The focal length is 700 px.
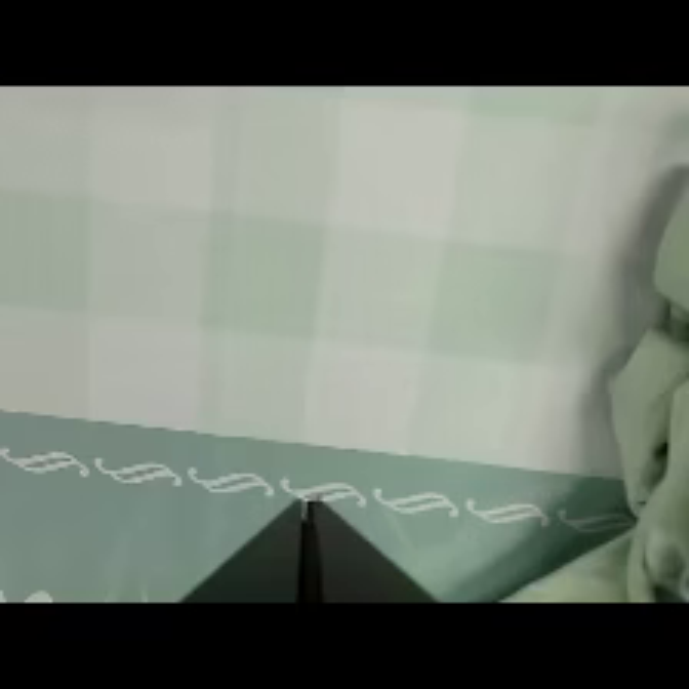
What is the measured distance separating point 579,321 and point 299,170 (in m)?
0.117

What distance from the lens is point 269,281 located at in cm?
25.9

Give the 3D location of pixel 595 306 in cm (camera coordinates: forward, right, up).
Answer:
(25.9, 10.9, 2.8)

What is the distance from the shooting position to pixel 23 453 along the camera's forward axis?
0.284 m

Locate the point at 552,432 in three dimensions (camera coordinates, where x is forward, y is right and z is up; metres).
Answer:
(0.275, 0.099, -0.019)

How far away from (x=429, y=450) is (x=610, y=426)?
0.231ft

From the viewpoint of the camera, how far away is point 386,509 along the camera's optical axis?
28.7 centimetres

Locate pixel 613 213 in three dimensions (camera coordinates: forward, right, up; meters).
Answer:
(0.249, 0.111, 0.060)

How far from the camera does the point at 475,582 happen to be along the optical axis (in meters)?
0.295

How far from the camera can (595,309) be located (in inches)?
10.22

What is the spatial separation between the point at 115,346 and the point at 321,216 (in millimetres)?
92

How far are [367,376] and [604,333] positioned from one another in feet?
0.292

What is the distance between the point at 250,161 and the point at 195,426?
0.337 ft

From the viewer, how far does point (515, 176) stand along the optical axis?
245 mm

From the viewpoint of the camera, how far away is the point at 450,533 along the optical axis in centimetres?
29.0

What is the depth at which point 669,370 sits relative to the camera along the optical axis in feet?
0.827

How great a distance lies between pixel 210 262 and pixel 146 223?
27 millimetres

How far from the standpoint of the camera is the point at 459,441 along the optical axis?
0.278 metres
